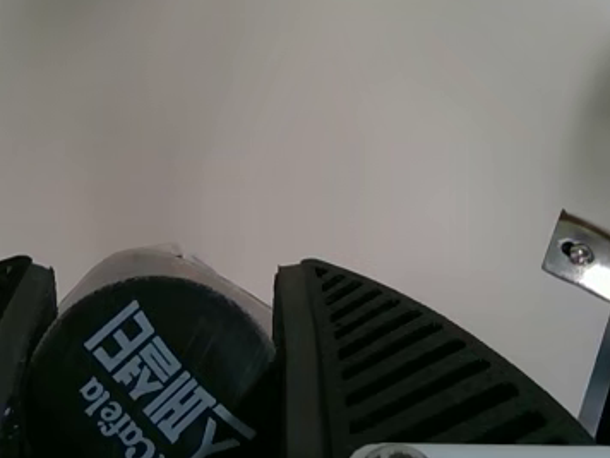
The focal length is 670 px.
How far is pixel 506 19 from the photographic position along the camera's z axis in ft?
1.41

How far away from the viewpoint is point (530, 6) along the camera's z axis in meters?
0.44

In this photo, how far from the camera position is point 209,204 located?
0.35m

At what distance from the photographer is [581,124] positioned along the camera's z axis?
0.41m

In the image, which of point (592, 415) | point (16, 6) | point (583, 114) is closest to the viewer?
point (592, 415)

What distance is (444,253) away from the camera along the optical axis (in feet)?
1.20

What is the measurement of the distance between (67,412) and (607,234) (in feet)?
1.16

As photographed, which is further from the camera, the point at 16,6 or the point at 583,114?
the point at 583,114

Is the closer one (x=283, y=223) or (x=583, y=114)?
(x=283, y=223)

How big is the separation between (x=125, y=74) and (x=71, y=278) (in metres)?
0.12

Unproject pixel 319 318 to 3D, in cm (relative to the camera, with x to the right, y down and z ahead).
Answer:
(0.2, 1.4, 10.7)

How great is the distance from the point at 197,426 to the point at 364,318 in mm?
31

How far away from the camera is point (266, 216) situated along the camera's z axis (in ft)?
1.17

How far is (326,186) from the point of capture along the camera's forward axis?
36.8 centimetres

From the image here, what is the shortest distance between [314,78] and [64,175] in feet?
0.50

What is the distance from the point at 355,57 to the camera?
1.317ft

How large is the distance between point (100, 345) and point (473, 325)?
28.4cm

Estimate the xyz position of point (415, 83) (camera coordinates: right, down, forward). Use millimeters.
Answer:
(63, -85, 402)

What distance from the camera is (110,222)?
0.34 m

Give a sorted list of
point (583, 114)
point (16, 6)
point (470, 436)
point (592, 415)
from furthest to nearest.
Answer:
point (583, 114)
point (16, 6)
point (592, 415)
point (470, 436)

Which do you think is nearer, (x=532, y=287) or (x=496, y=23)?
(x=532, y=287)

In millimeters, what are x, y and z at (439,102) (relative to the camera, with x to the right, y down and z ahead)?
(76, -74, 399)

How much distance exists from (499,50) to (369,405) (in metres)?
0.37
